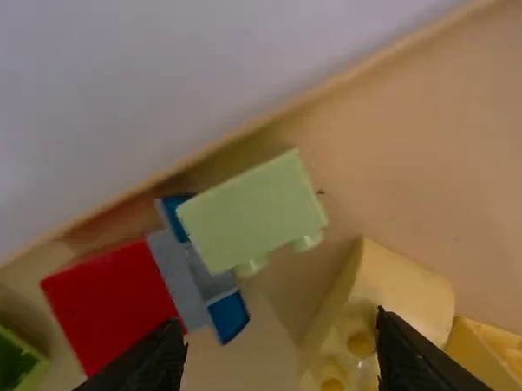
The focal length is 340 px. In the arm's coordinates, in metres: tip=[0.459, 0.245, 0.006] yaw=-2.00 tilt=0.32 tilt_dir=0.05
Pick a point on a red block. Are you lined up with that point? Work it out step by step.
Red block: pixel (108, 301)
Spot straight below the gripper: (291, 298)
Offset right in the image ≈ -0.049 m
Offset up in the image ≈ 0.008 m
Image right, in the arm's axes = (cos(yaw), sin(yaw)) = (cos(-2.00), sin(-2.00)) = (-0.416, -0.909)
Image up, in the arm's axes = (-sin(yaw), cos(yaw)) = (0.909, -0.416)
Move = offset right × image right + offset up × image up = -0.049 × (-0.416, -0.909) + 0.008 × (0.909, -0.416) = (0.028, 0.041) m
Goal = tip + move = (0.459, 0.245) + (0.028, 0.041) = (0.487, 0.286) m
Distance to move = √(0.028² + 0.041²) = 0.050 m
Lined up (within 0.02 m)? 0.050 ≥ 0.02, so no
